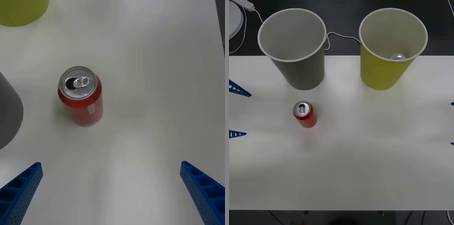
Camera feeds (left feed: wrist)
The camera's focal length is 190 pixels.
How far does the point at <131, 80> sit from the can at <80, 96>?
A) 0.180 m
B) 0.544 m
C) 0.104 m
D) 0.313 m
Answer: A
How far does the point at <195, 48> sit from the point at <189, 77>?
A) 0.046 m
B) 0.014 m
C) 0.026 m
D) 0.083 m
Answer: D
How far does the point at <93, 8> sit from the point at <66, 136>?
A) 0.233 m
B) 0.701 m
C) 0.336 m
D) 0.485 m
Answer: C
How far does the point at <124, 175> sit from the point at <166, 224>?
A) 0.012 m
B) 0.051 m
C) 0.025 m
D) 0.107 m
Answer: D
Checking: how far is the can at <80, 96> from my camera right now?
A) 0.159 m
B) 0.267 m
Answer: B
